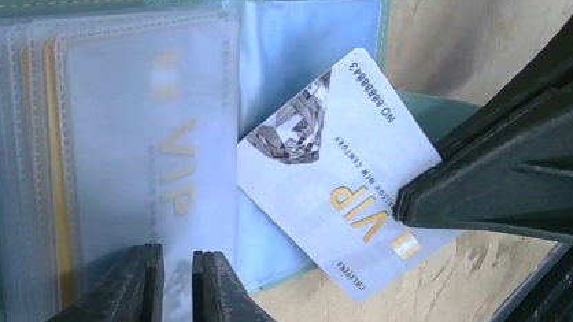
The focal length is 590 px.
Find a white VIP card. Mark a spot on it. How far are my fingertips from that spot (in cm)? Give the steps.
Where the fingertips would meet: pixel (177, 259), depth ≈ 14.8 cm
White VIP card: pixel (329, 158), depth ≈ 18.3 cm
Ahead = object depth - fingertip depth = 18.3 - 14.8 = 3.5 cm
Right of the fingertips ≈ 4.5 cm
Down from the fingertips ≈ -2.5 cm
Total distance = √(ahead² + right² + down²) = √(3.5² + 4.5² + (-2.5)²) = 6.2 cm
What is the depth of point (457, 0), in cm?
24.6
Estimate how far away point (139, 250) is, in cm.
13.9
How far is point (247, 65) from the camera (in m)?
0.174
